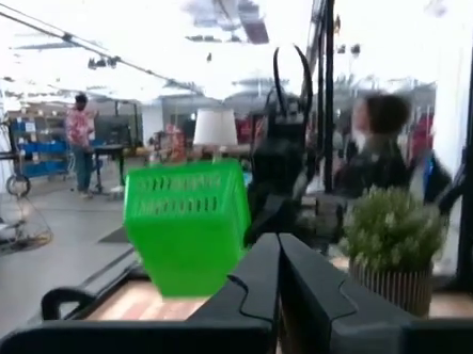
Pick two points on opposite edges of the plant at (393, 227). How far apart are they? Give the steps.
Physical span ≈ 13.5 cm
Edge pixels: (392, 270), (395, 188)
Apparent span = sqrt((395 - 392)^2 + (270 - 188)^2) = 82 px
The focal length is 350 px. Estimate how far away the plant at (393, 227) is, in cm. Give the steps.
Depth = focal length * physical span / apparent span = 350 * 13.5 / 82 = 57.6 cm
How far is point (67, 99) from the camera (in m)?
5.180
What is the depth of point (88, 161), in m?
5.415
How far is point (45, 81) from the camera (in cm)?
504.7
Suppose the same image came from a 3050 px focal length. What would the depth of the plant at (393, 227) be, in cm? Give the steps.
Depth = focal length * physical span / apparent span = 3050 * 13.5 / 82 = 502.1 cm
